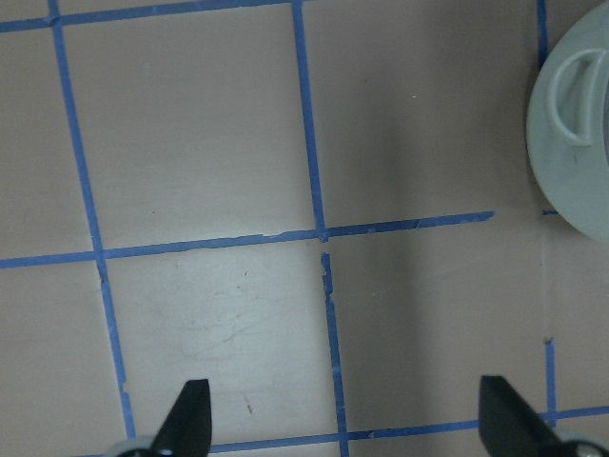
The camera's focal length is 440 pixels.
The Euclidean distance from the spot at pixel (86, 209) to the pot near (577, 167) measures 0.491 meters.
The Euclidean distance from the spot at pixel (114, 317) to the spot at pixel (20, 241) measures 0.129 meters.
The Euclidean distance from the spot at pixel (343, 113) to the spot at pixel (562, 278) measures 0.300 meters.
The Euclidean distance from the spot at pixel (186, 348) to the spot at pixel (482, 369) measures 0.333 meters.
